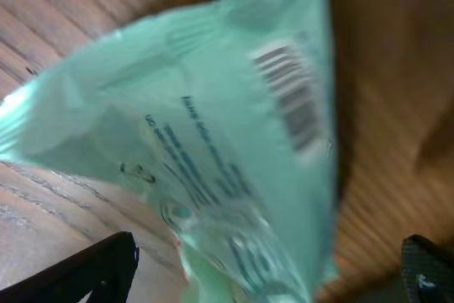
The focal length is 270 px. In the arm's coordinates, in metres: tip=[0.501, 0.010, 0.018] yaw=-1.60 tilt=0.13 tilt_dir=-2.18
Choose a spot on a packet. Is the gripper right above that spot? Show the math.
Packet: pixel (220, 84)
Where the gripper would land: (265, 248)
Error right in the image ≈ -0.011 m
Error up in the image ≈ 0.060 m
Image right, in the arm's axes = (cos(yaw), sin(yaw)) = (cos(-1.60), sin(-1.60)) = (-0.029, -1.000)
Image up, in the arm's axes = (-sin(yaw), cos(yaw)) = (1.000, -0.029)
Move = error right · image right + error up · image up = -0.011 · (-0.029, -1.000) + 0.060 · (1.000, -0.029) = (0.060, 0.009) m
Target = tip + move = (0.501, 0.010) + (0.060, 0.009) = (0.561, 0.019) m
Distance to move = √(0.060² + 0.009²) = 0.061 m
Lined up (within 0.02 m)? 0.061 ≥ 0.02, so no
